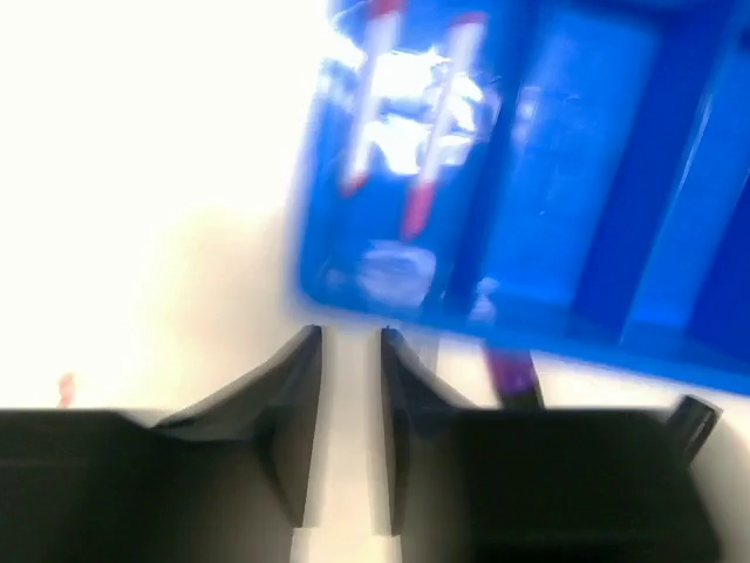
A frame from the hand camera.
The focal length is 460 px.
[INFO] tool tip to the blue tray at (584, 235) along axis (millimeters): 124
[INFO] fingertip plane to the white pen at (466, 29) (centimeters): 18.8
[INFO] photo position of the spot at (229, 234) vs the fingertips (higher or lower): higher
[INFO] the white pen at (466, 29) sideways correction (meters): 0.060 right
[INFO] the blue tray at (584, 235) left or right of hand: right
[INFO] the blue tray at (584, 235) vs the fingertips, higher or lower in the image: higher
